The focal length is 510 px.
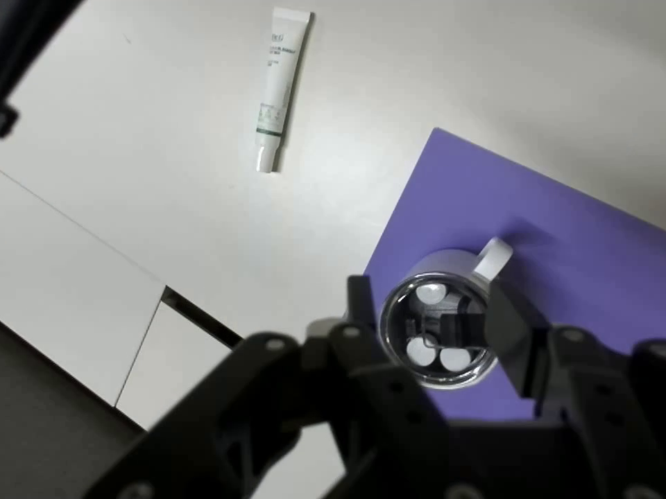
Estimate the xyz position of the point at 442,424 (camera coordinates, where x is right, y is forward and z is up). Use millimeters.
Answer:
(19, 86, -30)

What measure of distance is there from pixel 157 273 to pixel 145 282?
0.021m

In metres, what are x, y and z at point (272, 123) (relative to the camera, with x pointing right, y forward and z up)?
(-0.054, 0.458, 0.113)

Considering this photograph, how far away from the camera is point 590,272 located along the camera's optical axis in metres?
0.402

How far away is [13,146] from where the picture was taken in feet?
1.926

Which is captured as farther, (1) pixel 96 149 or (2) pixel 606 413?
(1) pixel 96 149

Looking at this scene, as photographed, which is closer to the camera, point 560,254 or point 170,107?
point 560,254

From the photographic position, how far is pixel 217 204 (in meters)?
0.514

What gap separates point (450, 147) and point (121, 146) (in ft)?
1.121

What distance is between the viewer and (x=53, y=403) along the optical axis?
0.606 metres

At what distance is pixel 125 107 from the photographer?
0.528 meters

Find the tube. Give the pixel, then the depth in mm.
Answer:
(277, 83), 452 mm

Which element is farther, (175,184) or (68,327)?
(68,327)

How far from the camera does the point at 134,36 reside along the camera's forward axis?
509 mm

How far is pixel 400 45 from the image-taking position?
1.400ft

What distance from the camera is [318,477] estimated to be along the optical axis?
531 mm

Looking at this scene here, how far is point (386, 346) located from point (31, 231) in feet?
1.520

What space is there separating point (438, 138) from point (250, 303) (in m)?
0.247
